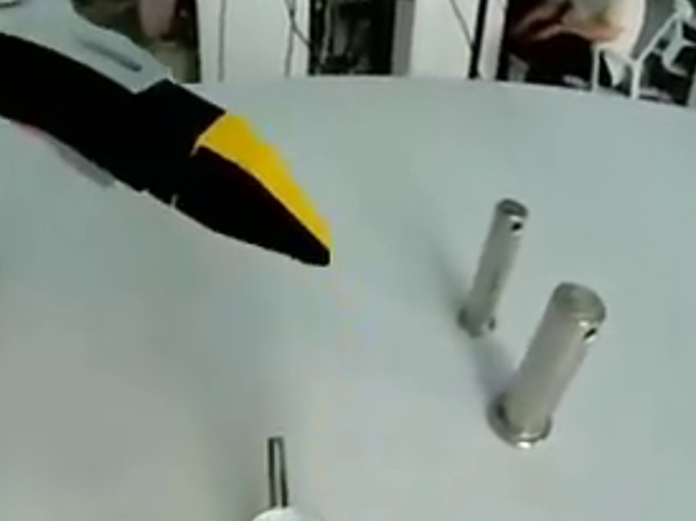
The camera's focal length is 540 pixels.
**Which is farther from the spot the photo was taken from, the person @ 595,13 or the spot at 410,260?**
The person @ 595,13

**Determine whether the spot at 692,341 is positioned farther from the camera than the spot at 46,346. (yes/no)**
Yes

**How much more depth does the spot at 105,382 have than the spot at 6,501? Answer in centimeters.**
Approximately 5.0 centimetres

